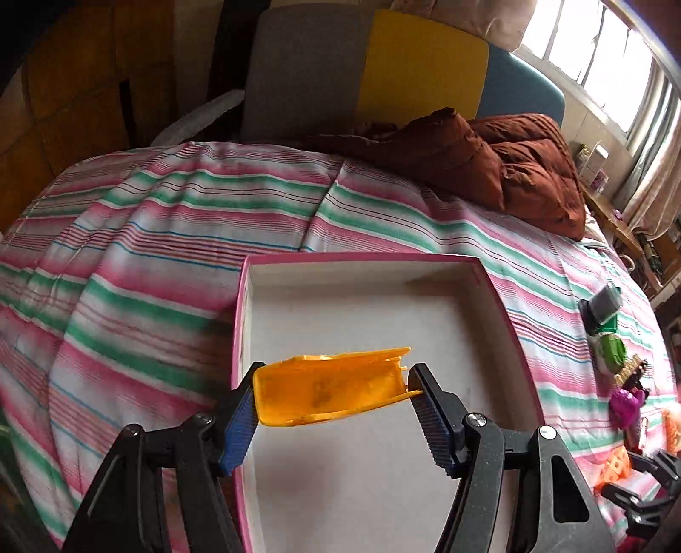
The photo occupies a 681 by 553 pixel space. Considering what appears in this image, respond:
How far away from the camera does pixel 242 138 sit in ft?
2.455

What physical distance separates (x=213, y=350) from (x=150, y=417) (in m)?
0.068

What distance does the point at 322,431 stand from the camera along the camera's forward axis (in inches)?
5.43

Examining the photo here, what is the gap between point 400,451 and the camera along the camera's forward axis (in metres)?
0.135

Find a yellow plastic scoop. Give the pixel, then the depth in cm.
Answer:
(332, 391), 9.7 cm

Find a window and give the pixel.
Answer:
(596, 51)

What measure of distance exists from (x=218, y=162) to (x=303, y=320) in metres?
0.264

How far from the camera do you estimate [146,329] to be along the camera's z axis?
16.0cm

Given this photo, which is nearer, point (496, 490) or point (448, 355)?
point (496, 490)

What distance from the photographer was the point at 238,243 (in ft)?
0.704

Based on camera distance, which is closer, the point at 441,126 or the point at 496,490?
the point at 496,490

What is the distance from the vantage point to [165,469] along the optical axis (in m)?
0.109

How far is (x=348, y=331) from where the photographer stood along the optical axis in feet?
0.580

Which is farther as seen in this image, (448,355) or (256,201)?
(256,201)

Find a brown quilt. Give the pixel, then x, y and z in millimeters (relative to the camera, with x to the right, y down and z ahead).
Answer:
(490, 166), at (199, -172, 270)

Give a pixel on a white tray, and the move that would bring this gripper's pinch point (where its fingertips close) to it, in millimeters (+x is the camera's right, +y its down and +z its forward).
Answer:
(375, 306), offset (27, -28, 60)

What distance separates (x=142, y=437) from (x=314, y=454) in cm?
9.8

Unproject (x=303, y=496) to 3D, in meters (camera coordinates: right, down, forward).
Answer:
(-0.020, 0.111, 0.114)

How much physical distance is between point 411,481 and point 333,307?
12.9 cm

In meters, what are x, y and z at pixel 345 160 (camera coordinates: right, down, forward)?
(0.010, -0.181, 0.313)

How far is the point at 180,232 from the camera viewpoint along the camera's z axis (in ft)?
0.702
